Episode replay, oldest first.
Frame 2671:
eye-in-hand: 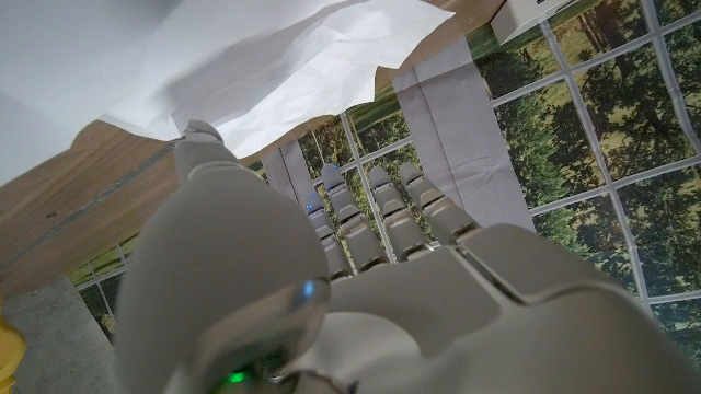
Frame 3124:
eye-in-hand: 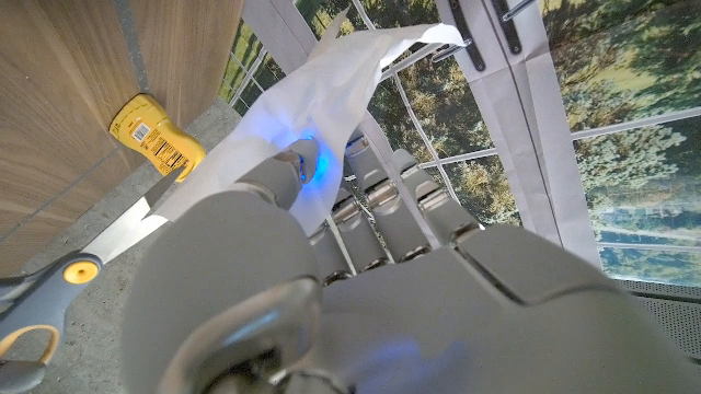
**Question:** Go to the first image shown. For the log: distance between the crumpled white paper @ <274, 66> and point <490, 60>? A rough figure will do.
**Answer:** roughly 431 mm

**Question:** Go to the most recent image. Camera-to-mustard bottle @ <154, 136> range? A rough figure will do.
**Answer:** roughly 463 mm

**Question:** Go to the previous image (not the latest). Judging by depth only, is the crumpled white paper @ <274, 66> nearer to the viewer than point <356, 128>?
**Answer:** yes

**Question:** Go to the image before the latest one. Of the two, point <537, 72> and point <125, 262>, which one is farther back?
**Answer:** point <125, 262>

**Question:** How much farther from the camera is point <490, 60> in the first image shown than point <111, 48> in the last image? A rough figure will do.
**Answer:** 128 mm

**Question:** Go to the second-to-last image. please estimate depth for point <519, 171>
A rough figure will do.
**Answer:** roughly 449 mm

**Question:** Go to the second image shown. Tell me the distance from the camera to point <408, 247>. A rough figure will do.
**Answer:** roughly 104 mm

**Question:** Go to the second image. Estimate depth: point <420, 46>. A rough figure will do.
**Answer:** roughly 389 mm

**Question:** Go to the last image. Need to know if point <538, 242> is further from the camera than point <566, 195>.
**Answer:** no

